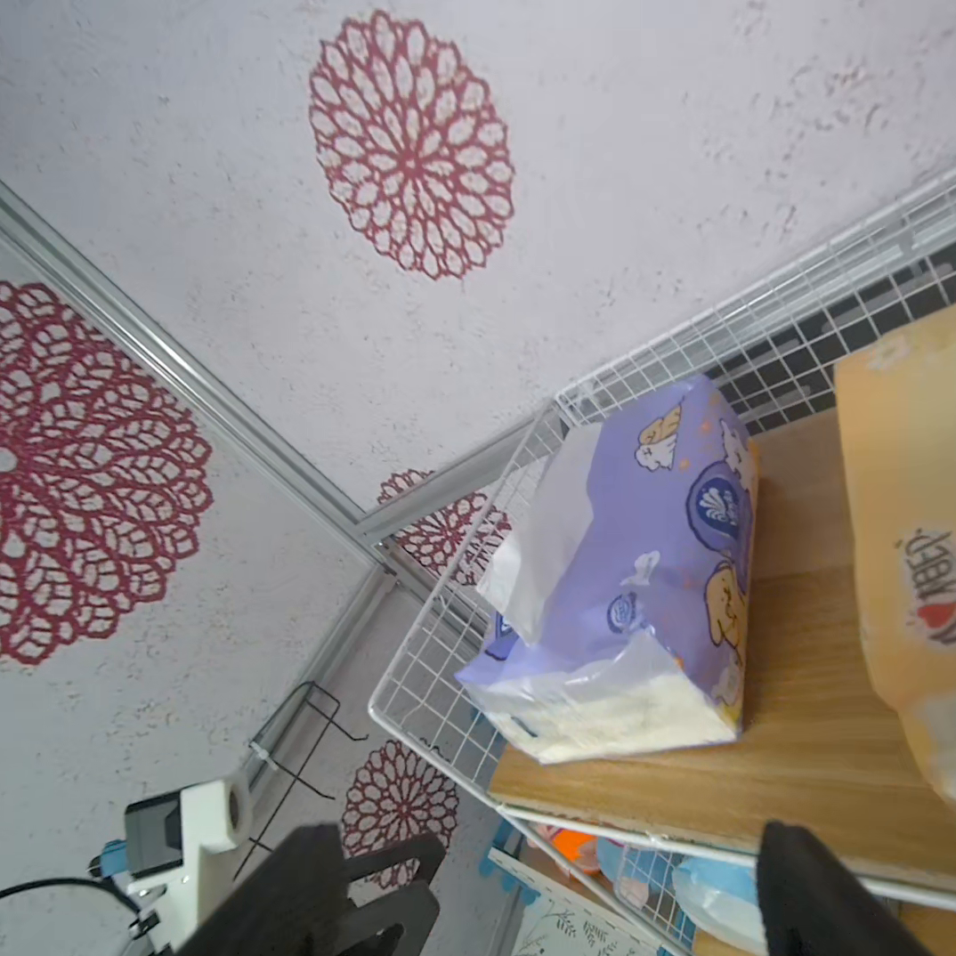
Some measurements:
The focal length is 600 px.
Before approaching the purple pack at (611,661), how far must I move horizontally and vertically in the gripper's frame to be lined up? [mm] Shift 19 mm right and 33 mm down.
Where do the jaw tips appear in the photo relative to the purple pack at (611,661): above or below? In the photo, the jaw tips are below the purple pack at (611,661).
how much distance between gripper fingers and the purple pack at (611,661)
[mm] Distance from the fingertips to the purple pack: 96 mm.
